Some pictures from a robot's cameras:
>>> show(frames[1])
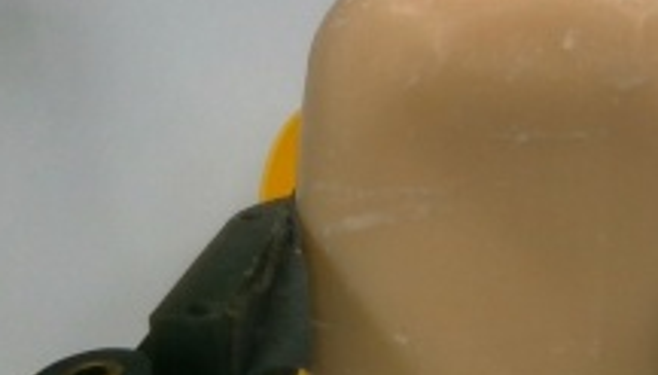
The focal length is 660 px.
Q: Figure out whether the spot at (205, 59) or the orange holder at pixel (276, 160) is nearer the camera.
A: the orange holder at pixel (276, 160)
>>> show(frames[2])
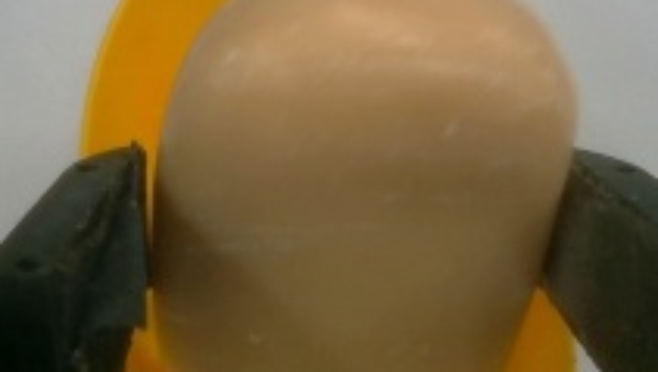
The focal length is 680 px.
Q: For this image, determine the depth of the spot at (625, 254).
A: 8.3 centimeters
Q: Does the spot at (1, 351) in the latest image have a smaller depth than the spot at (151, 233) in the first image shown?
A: yes
